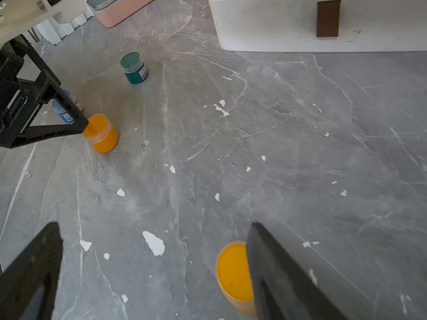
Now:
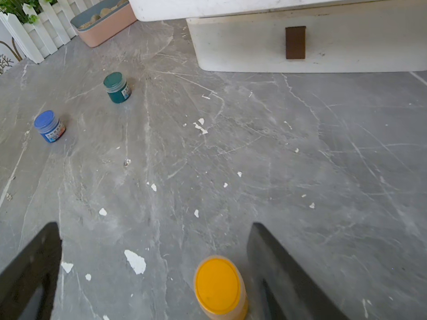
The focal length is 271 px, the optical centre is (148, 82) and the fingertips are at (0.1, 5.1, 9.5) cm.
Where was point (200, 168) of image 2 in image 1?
[221, 151]
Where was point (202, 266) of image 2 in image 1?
[224, 251]
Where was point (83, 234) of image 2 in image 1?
[101, 213]
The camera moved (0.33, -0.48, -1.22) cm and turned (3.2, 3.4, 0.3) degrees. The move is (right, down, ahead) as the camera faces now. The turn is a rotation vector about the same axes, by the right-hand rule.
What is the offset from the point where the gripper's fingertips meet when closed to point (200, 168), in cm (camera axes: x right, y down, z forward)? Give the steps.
Match in image 1: (221, 151)
Lens distortion: small
Without the rotation = (221, 151) rotated by (-3.2, -3.4, -0.3) degrees = (205, 166)
Parallax in x = 205 − 200 = 5 px, too small to triangulate
Depth by eye ≈ 28.5 cm
Right of the camera ≈ 5.5 cm
Down from the camera ≈ 8.5 cm
From the fingertips = (right, down, depth) − fingertips = (5.5, 8.5, 28.5) − (0.1, 5.1, 9.5) = (5.4, 3.4, 19.0) cm
Between the fingers? no
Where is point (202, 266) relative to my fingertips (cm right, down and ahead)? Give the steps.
Match in image 1: (224, 251)
Lens distortion: small
Without the rotation = (224, 251) rotated by (-3.2, -3.4, -0.3) degrees = (210, 270)
Parallax in x = 210 − 202 = 8 px, too small to triangulate
Depth by eye ≈ 19.2 cm
Right of the camera ≈ 3.8 cm
Down from the camera ≈ 12.2 cm
From the fingertips = (right, down, depth) − fingertips = (3.8, 12.2, 19.2) − (0.1, 5.1, 9.5) = (3.7, 7.1, 9.7) cm
Between the fingers? no
